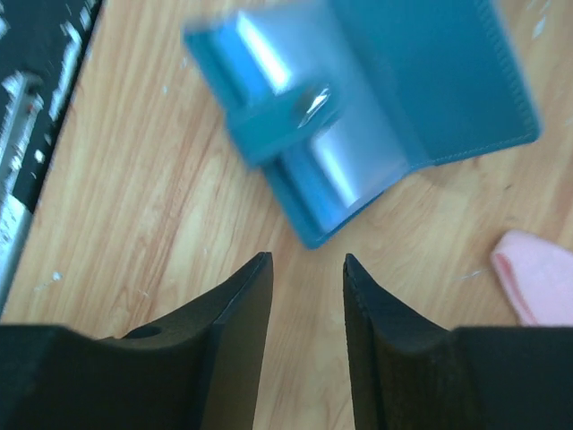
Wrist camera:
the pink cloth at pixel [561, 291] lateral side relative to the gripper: right
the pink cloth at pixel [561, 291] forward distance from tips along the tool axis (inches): 1.1
